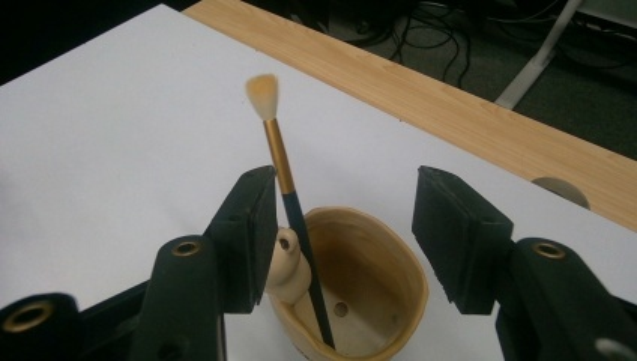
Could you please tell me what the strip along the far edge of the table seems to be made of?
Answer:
Wood or wood-effect laminate
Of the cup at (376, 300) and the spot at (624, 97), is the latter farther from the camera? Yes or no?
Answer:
Yes
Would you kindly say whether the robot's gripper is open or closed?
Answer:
It's open
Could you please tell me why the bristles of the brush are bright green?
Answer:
They're actually a pale cream-yellow
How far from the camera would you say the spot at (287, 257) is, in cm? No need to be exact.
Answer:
12 cm
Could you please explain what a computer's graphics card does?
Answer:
A graphics card processes and produces the images shown on the screen.
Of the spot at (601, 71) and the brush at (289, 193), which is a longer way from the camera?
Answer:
The spot at (601, 71)
